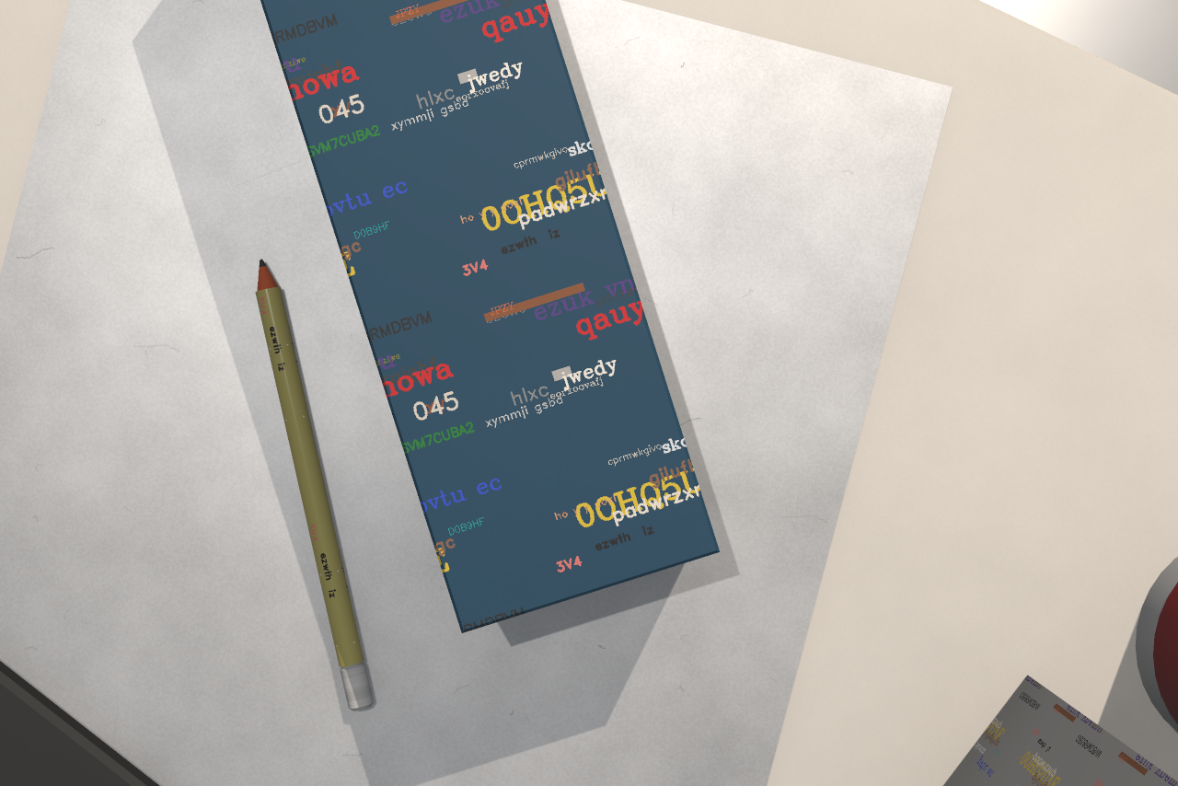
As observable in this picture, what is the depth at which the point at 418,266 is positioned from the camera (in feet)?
1.280

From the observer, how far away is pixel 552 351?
39.0cm

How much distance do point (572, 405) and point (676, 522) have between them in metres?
0.039

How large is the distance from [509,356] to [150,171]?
0.140m

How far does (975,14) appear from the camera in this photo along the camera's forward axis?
1.498 feet

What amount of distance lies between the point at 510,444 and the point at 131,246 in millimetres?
144

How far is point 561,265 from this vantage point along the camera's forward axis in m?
0.390

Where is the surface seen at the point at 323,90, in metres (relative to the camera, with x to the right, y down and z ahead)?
(-0.067, -0.076, 0.390)

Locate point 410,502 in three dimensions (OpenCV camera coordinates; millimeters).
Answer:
(-52, 32, 458)

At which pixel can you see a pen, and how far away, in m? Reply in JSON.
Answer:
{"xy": [313, 491], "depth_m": 0.450}

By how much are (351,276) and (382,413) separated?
7.6 cm

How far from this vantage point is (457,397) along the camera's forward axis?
390 millimetres

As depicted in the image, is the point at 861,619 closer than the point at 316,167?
No

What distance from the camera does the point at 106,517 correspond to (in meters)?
0.458

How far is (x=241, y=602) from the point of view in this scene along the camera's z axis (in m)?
0.458

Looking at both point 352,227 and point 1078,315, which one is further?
point 1078,315

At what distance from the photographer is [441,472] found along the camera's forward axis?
1.282ft
